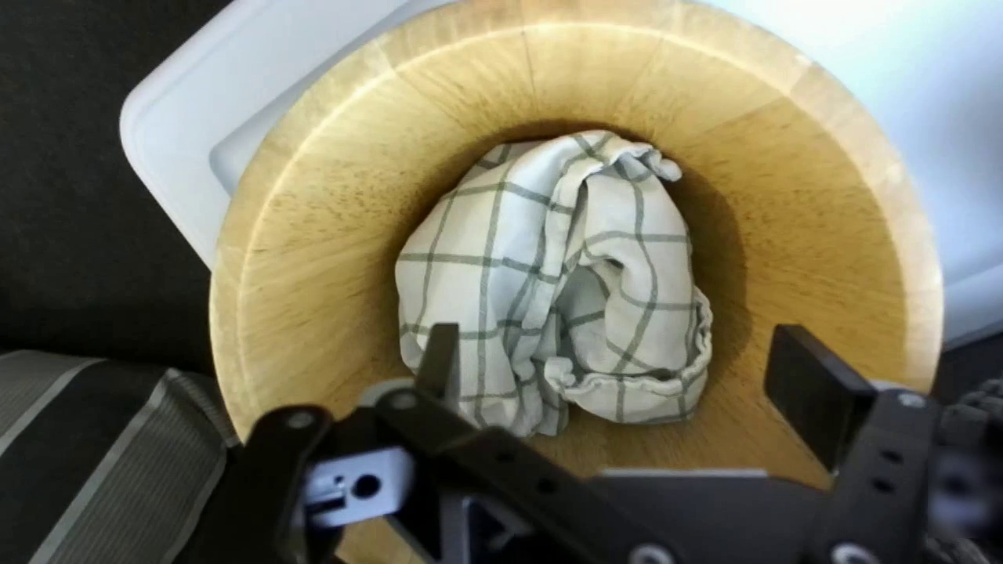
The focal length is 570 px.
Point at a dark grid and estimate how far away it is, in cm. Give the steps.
Pixel: (533, 258)
Opposite edges: (399, 302), (691, 269)
Size in the image = sqrt((691 - 399)**2 + (302 - 269)**2) = 294 px
True size ~ 16.1 cm
Depth = focal length * true size / size in the image = 570 * 16.1 / 294 = 31.2 cm
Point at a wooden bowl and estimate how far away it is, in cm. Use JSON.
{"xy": [831, 204], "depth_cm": 23.7}
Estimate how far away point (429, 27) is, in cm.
20.2
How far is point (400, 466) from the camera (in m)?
0.11
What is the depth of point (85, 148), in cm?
53.2
